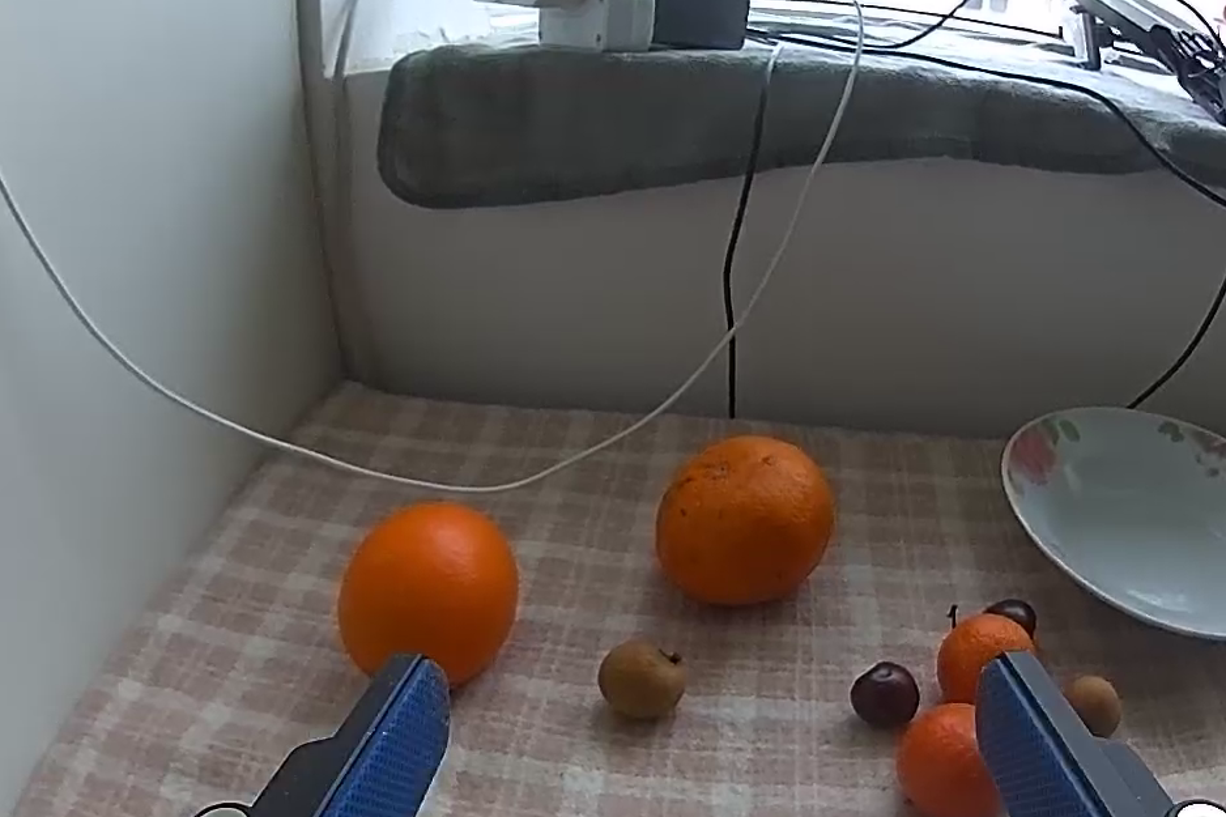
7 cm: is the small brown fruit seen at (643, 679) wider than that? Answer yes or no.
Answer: no
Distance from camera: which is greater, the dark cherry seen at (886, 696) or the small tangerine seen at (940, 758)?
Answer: the dark cherry
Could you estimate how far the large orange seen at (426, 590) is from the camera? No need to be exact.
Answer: about 26 cm
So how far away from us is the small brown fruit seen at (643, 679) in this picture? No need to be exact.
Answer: about 27 cm
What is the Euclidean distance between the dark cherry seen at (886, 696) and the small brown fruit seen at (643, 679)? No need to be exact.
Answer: about 9 cm
